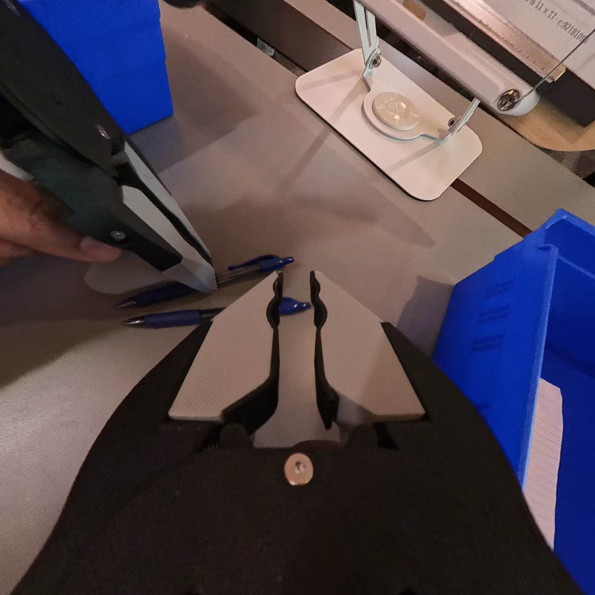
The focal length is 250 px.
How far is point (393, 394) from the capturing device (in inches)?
2.70

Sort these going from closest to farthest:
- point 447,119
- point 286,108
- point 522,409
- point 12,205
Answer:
1. point 12,205
2. point 522,409
3. point 286,108
4. point 447,119

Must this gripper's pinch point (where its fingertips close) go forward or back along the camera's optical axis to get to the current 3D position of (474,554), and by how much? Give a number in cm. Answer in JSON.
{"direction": "back", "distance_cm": 11.3}

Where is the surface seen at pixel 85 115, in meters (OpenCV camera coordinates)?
(-0.088, -0.076, 0.104)

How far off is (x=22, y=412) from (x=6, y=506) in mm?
52

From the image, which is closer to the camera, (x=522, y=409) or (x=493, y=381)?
(x=522, y=409)

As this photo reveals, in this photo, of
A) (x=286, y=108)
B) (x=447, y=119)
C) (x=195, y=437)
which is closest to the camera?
(x=195, y=437)

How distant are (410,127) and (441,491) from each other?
378 millimetres

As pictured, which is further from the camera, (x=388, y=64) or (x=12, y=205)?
(x=388, y=64)

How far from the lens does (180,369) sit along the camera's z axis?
0.247 ft

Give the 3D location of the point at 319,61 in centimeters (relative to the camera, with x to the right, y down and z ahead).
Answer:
(2.9, -31.6, 33.4)

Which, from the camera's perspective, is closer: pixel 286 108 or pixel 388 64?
pixel 286 108

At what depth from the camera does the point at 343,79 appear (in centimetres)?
32.7

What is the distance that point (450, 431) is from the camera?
6.0 cm

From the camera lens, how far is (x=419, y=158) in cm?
30.6

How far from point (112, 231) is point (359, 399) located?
11.2 centimetres

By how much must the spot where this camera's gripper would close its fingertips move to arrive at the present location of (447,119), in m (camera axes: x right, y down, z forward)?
(0.204, -0.228, 0.187)

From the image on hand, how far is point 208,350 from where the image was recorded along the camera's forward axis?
0.269 feet

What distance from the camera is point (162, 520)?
4.3cm

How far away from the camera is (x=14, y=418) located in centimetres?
16.0

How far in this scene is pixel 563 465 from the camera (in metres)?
0.22

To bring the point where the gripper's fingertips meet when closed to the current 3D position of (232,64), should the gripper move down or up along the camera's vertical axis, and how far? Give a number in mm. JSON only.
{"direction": "up", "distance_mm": 266}

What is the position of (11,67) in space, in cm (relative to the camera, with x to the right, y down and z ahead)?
(-8.6, -6.9, 7.5)

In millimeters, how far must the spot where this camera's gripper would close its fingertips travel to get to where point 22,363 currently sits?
197

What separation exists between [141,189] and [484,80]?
22.7 cm

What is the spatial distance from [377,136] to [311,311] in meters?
0.24
